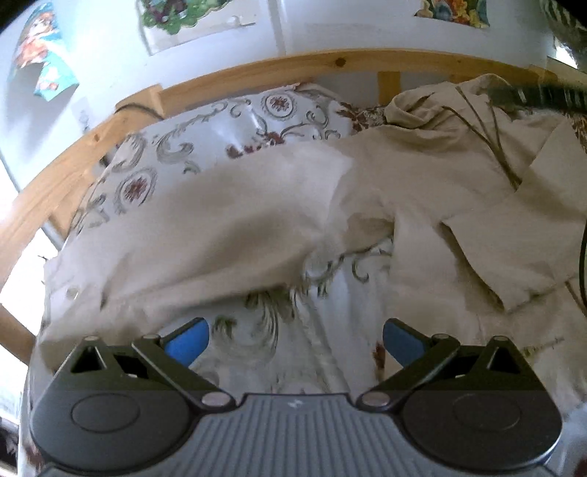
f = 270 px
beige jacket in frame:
Yes
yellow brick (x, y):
Yellow brick not found
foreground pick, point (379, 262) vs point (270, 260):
point (270, 260)
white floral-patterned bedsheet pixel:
(264, 323)
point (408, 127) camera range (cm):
42
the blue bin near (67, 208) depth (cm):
No blue bin visible
